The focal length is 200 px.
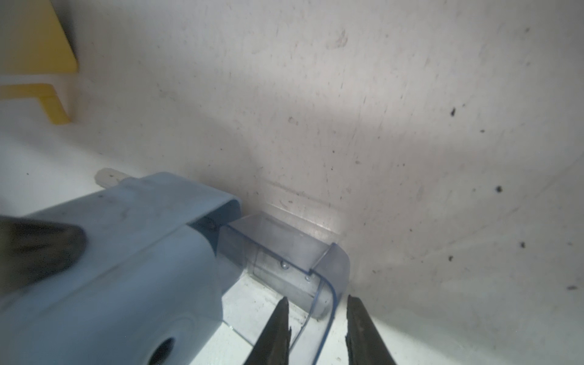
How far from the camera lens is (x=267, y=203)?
0.11 m

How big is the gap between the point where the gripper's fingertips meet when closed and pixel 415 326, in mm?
52

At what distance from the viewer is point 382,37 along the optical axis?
0.258 feet

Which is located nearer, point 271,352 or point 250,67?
point 271,352

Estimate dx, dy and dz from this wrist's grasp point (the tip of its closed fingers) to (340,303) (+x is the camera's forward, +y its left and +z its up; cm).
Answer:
(1.7, -1.6, -0.8)

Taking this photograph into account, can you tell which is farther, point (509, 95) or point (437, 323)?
point (437, 323)

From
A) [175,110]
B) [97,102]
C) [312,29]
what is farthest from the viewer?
[97,102]

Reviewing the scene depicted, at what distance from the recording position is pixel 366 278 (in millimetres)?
103

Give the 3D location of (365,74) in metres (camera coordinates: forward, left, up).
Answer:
(0.083, -0.026, 0.043)

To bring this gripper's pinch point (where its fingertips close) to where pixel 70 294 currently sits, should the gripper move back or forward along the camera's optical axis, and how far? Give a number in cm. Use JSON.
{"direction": "back", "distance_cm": 3.7}

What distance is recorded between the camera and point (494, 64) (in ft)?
0.23

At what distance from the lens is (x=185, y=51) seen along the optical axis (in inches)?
4.38

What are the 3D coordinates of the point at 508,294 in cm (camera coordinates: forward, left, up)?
(8.2, -8.3, -4.0)

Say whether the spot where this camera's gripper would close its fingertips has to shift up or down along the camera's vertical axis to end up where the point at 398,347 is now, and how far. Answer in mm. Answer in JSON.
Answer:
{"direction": "down", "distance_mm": 25}

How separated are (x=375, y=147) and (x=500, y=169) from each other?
4.4 cm

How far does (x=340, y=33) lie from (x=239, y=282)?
0.475 ft

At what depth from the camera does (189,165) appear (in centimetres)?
12.6

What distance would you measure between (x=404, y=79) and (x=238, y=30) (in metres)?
0.08

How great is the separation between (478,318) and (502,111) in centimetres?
8.0

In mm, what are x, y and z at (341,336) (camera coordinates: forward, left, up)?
(116, -22, -79)

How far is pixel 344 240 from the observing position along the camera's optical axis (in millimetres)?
102

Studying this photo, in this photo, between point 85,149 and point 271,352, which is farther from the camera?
point 85,149

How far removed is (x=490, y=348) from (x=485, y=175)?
0.237ft

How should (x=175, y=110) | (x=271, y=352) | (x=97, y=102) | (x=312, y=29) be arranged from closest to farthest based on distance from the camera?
(x=271, y=352) → (x=312, y=29) → (x=175, y=110) → (x=97, y=102)

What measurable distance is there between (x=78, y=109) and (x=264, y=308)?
7.75 inches

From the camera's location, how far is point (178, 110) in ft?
0.40

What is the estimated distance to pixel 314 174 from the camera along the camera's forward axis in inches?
3.90
